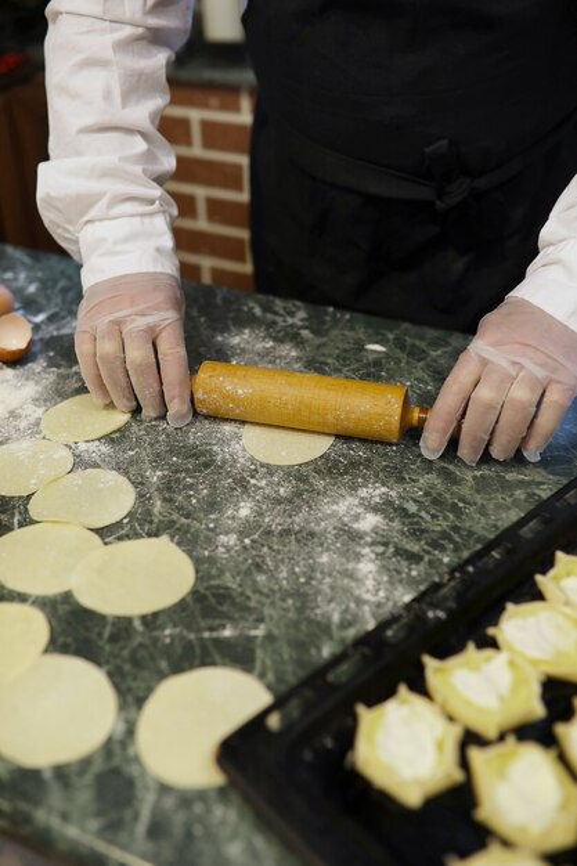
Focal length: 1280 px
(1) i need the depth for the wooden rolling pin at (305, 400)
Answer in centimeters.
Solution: 120.8 cm
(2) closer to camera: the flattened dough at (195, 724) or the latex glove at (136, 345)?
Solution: The flattened dough
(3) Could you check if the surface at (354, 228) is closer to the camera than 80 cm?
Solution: No
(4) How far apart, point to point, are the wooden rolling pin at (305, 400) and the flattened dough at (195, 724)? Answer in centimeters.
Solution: 35.1 cm
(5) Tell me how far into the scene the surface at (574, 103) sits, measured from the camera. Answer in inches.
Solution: 53.7 in
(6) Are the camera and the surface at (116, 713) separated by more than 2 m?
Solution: No
